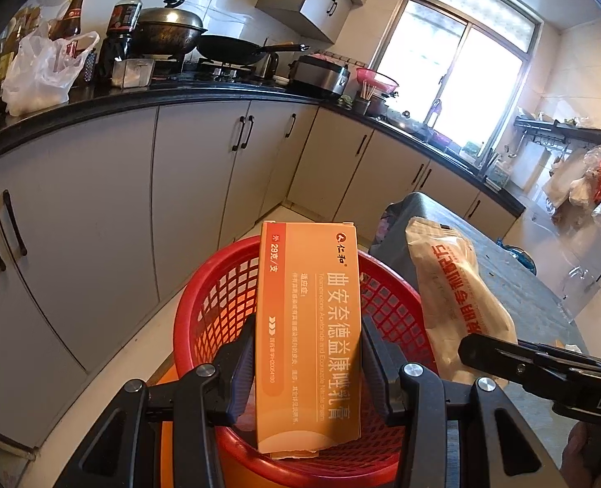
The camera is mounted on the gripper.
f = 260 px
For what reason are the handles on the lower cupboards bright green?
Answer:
They are black, not green.
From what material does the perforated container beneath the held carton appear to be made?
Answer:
It appears to be plastic.
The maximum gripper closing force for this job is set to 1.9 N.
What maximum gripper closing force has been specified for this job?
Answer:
The maximum gripper closing force is specified as 1.9 N.
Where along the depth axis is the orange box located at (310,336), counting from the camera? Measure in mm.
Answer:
Around 98 mm.
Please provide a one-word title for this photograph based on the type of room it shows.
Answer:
Kitchen
